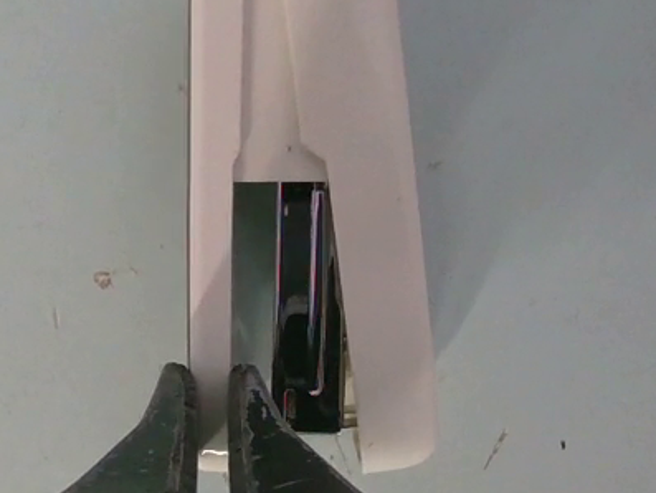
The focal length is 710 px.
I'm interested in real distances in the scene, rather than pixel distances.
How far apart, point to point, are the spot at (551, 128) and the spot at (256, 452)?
About 112 mm, straight-line.
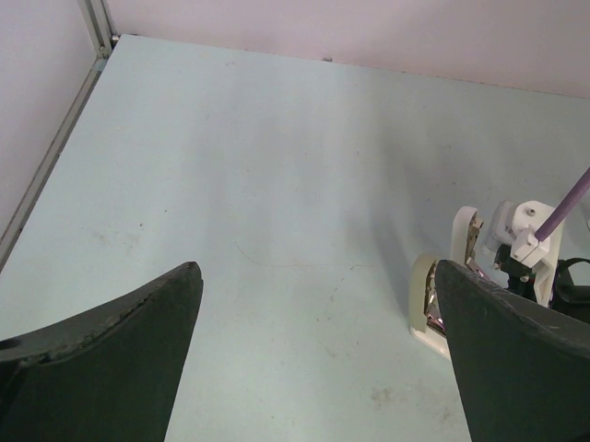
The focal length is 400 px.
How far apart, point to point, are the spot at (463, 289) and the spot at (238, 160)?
About 450 mm, straight-line.
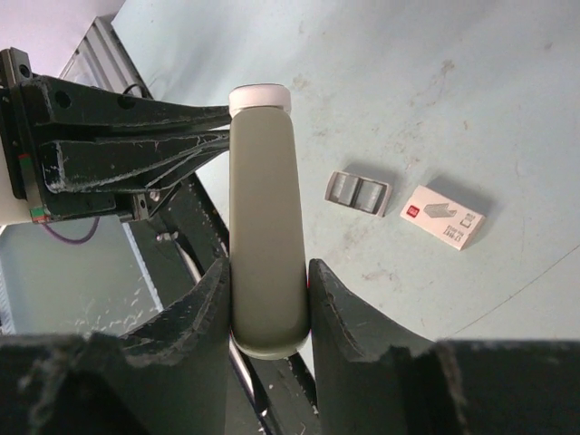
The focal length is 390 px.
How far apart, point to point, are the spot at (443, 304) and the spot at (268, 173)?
About 220 mm, straight-line.
